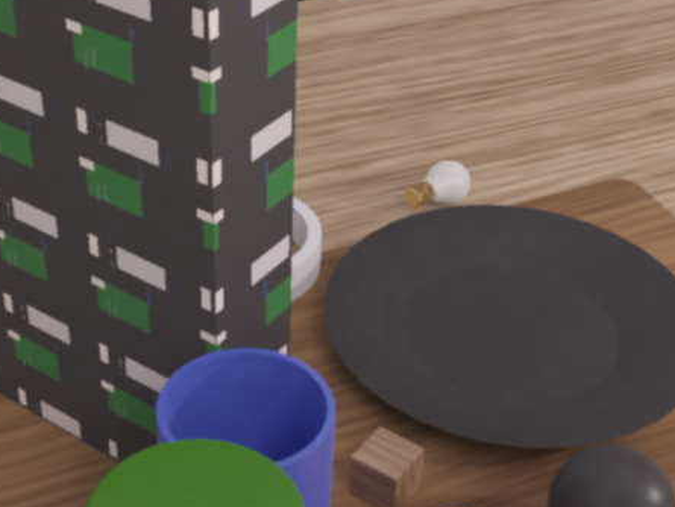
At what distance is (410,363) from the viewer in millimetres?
682

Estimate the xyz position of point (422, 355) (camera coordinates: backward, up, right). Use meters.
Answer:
(-0.692, -0.055, 0.046)

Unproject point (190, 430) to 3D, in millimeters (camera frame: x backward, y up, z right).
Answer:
(-542, -75, -63)

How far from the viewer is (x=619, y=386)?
2.206 ft

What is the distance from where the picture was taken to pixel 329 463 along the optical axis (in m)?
0.51

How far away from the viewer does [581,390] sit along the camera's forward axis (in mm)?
675

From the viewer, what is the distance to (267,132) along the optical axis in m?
0.50

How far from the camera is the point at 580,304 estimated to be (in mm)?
733

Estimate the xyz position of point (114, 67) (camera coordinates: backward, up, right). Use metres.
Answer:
(-0.483, 0.070, -0.085)

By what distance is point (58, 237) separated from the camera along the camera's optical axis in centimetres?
55.9

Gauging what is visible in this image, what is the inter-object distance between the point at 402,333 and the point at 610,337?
11.5cm

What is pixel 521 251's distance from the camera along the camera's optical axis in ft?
2.51

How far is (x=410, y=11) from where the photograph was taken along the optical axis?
3.403ft
